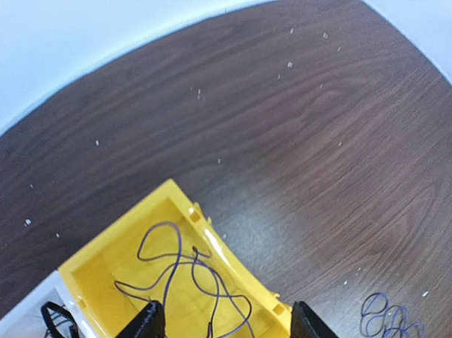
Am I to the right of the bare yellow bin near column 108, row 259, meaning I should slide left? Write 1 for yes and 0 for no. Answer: 1
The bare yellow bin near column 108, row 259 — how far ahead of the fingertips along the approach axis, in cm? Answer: about 8.4 cm
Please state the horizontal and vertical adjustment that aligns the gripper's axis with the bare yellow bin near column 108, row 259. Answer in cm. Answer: 10.1 cm left and 5.0 cm down
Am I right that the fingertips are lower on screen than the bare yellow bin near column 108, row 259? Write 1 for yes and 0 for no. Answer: 1
